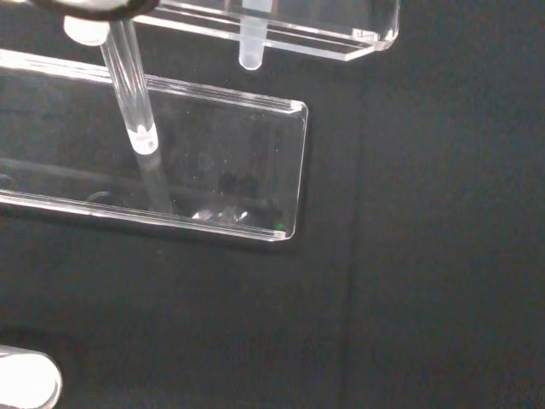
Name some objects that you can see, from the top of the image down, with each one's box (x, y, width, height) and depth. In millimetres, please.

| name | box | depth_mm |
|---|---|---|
| clear plastic tray | [135, 0, 264, 60] | 151 |
| translucent plastic tube | [239, 0, 33, 71] | 151 |
| translucent plastic tube | [100, 20, 58, 135] | 227 |
| clear plastic tray | [0, 49, 307, 192] | 333 |

